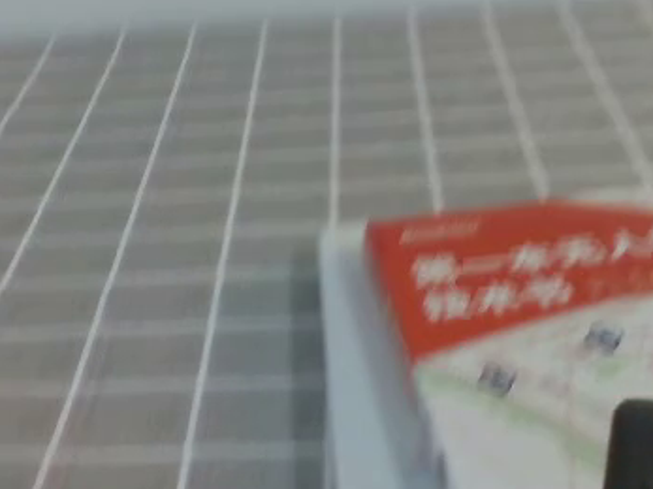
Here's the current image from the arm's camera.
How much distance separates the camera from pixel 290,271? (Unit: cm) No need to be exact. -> It's 48 cm away.
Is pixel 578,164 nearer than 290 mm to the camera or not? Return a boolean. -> False
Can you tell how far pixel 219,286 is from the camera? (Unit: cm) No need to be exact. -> Estimated at 47 cm.
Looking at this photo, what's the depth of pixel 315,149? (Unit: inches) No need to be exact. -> Looks like 23 in.
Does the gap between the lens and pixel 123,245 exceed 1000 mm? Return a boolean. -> False
